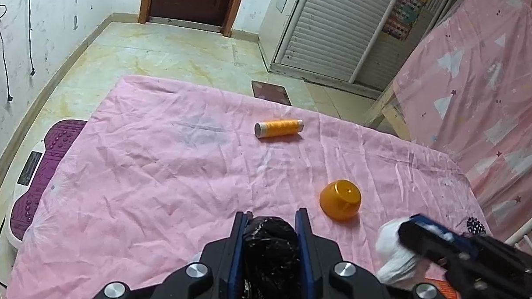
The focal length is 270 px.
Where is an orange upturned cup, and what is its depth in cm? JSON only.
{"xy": [340, 199], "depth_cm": 24.0}
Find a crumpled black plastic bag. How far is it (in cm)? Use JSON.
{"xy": [264, 276], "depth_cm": 10.0}
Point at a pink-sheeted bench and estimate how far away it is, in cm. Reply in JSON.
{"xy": [164, 170], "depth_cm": 21.7}
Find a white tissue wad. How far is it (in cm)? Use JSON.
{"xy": [394, 251], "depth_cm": 16.4}
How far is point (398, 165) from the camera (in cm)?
34.8
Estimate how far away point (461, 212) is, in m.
0.328
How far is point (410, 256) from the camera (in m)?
0.152
